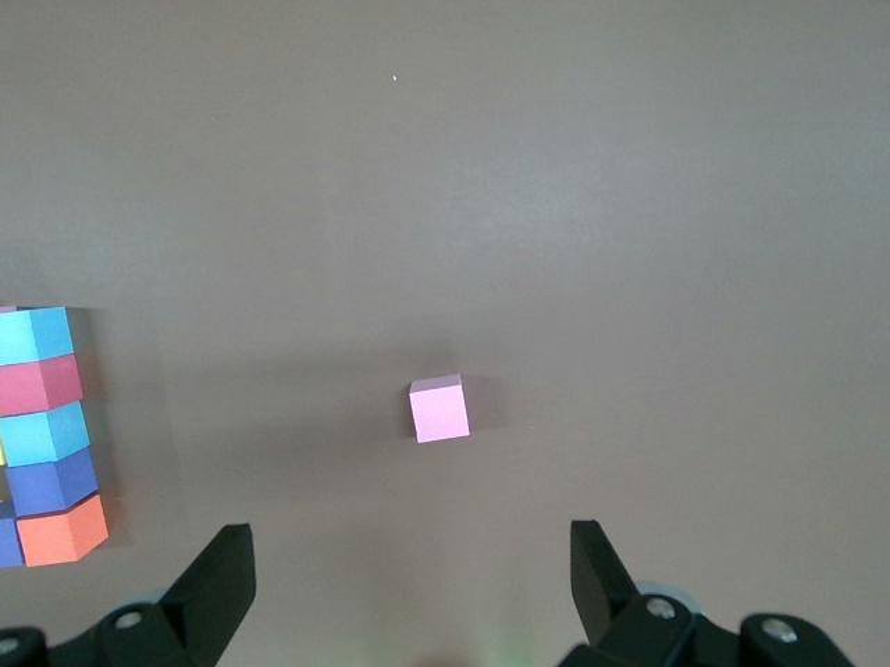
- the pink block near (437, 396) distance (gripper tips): 445 mm
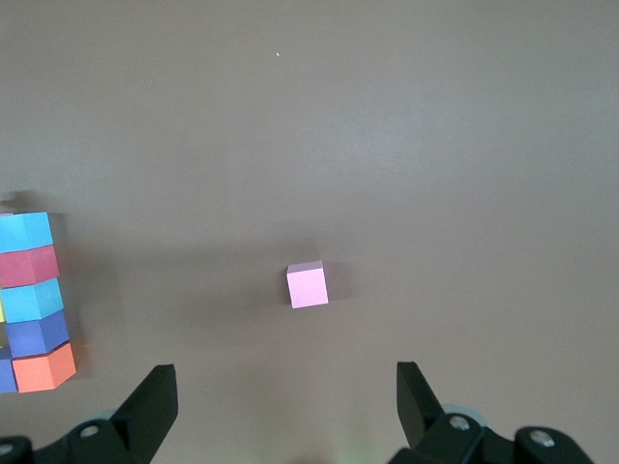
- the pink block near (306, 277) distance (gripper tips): 445 mm
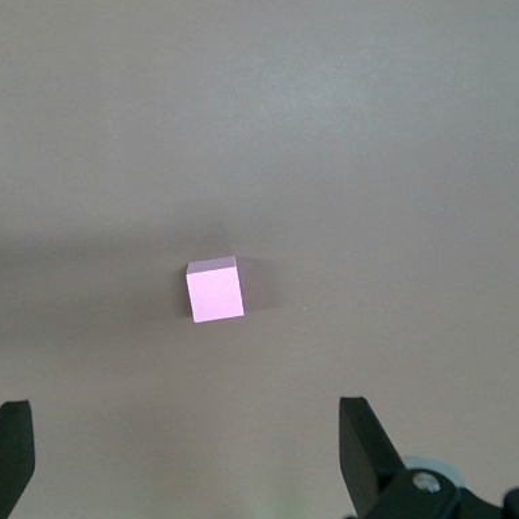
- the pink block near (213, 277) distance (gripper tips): 445 mm
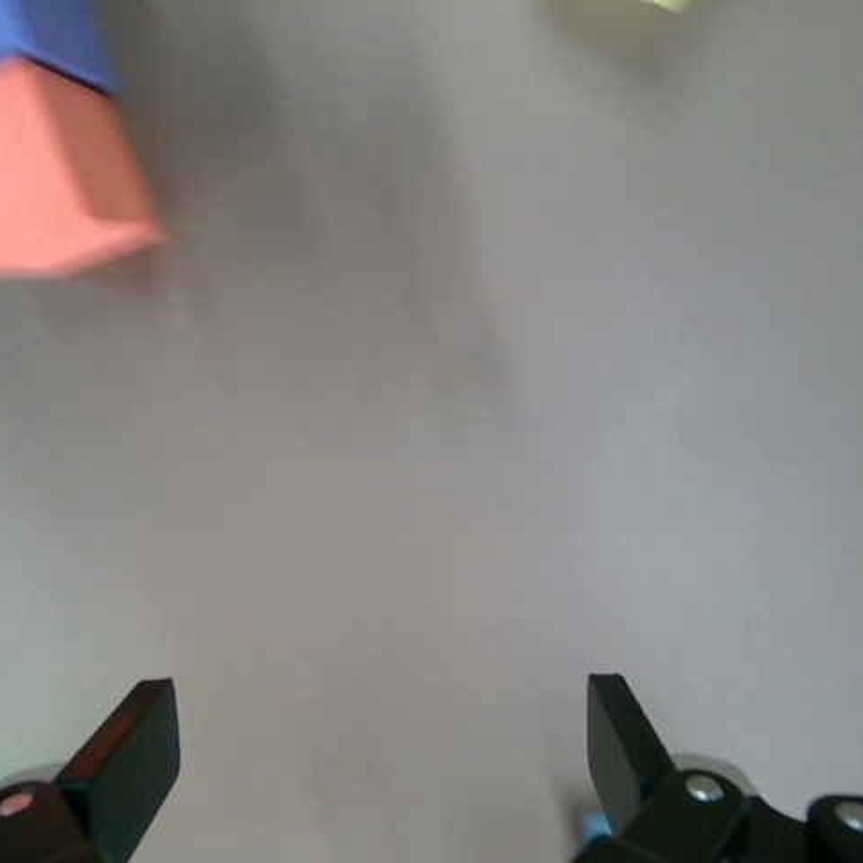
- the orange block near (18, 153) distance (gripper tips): 233 mm
